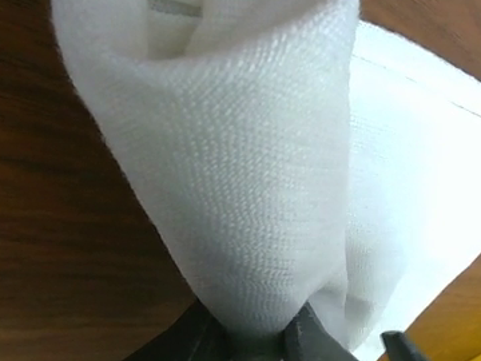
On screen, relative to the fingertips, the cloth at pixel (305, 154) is higher.
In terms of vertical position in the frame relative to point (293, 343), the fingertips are further up.
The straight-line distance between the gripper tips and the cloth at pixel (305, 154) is 0.07 m.
